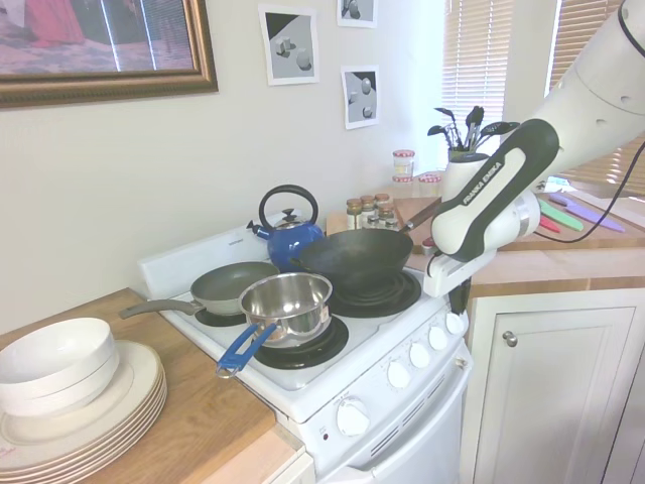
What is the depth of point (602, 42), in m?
0.40
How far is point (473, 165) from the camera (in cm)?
65.7
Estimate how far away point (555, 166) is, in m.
0.47
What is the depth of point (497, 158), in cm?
50.7
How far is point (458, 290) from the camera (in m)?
0.81
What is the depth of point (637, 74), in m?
0.38
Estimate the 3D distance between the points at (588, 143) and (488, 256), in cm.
40.3
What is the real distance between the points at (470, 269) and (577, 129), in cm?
39.4
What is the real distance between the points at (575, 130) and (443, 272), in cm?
34.7
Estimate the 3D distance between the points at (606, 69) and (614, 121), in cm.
5.6
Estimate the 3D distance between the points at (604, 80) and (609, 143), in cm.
7.5
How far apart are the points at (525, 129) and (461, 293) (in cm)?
42.2
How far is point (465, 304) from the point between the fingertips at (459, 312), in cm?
2.8
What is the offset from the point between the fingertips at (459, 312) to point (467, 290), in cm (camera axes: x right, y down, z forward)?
0.6, -5.0, -3.2
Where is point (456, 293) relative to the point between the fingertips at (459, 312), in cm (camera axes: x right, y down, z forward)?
-2.0, -4.5, -4.1
